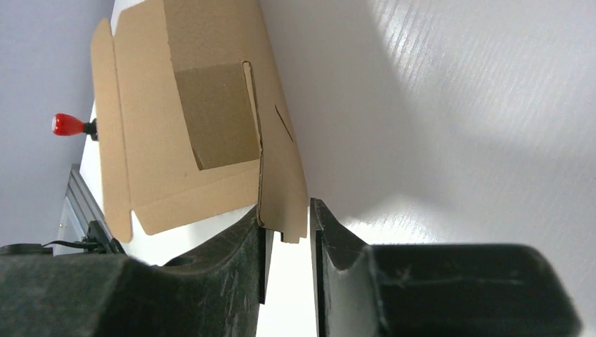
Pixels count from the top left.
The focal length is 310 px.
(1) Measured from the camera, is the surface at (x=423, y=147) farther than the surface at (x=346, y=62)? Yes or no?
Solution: no
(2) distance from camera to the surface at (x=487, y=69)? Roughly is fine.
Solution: 16 centimeters
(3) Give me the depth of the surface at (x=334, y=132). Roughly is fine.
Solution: 22 centimeters
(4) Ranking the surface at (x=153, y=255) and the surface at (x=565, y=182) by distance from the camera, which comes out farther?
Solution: the surface at (x=153, y=255)
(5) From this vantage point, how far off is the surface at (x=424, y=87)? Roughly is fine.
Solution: 18 centimeters
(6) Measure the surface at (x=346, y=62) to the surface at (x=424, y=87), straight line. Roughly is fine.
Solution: 6 centimeters
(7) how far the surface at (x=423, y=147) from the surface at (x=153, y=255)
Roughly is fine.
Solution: 36 centimeters
